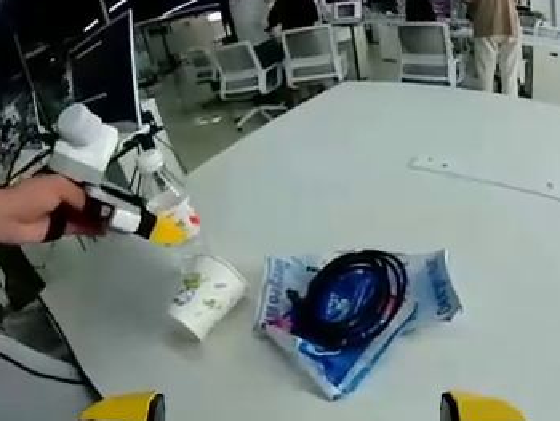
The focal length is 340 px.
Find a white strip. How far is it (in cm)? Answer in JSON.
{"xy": [552, 191], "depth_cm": 43.1}
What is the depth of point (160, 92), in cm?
485.5
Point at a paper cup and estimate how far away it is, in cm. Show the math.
Position in the image: (215, 287)
Edge pixels: (179, 322), (229, 265)
Size in pixels = sqrt((229 - 179)^2 + (322 - 265)^2) = 76 px
Physical size: about 8.0 cm
Depth = focal length * physical size / size in pixels = 340 * 8.0 / 76 = 35.8 cm
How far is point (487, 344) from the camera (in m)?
0.276
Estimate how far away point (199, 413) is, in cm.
28.2
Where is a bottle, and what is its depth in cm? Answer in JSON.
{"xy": [165, 192], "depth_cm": 37.1}
